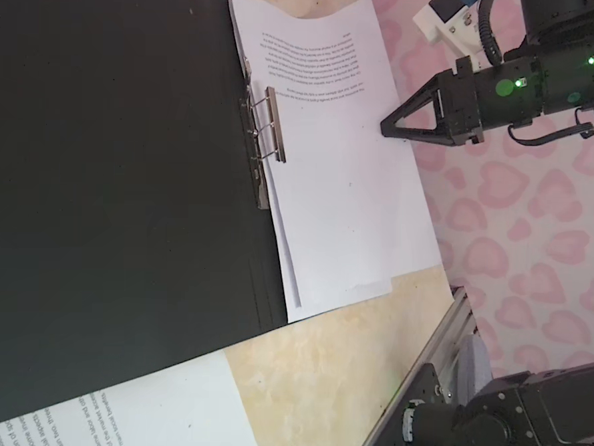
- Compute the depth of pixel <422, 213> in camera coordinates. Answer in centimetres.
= 70.8
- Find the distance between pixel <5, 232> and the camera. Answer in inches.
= 9.7
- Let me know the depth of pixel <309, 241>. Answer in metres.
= 0.459
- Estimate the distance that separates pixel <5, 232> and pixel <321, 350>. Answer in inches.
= 11.7
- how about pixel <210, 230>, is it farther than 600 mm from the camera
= Nope.
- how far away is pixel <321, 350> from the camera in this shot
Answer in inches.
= 17.5
